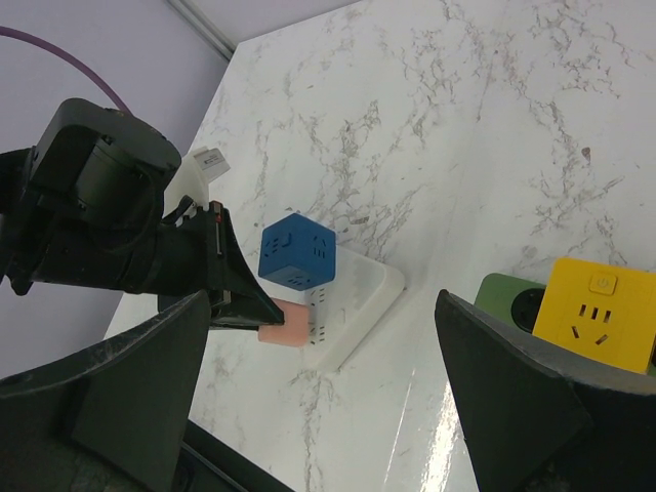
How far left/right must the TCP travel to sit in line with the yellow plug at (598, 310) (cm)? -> 16.5 cm right.
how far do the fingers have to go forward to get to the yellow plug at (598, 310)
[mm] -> About 43 mm.
